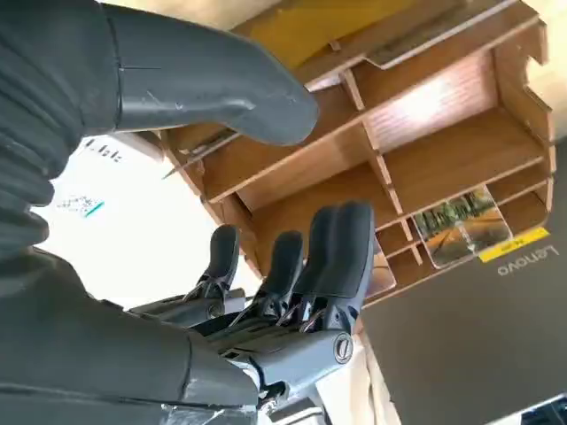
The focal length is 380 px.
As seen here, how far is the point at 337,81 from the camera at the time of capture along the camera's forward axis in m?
0.21

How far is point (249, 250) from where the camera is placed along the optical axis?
253 mm

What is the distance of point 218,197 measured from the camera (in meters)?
0.22

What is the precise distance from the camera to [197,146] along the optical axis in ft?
0.65

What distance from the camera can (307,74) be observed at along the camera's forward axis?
19.1 cm

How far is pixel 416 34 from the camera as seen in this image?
171 millimetres

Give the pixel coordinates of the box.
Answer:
(431, 150)

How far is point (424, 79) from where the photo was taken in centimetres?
19.5

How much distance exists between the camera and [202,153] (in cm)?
19.8
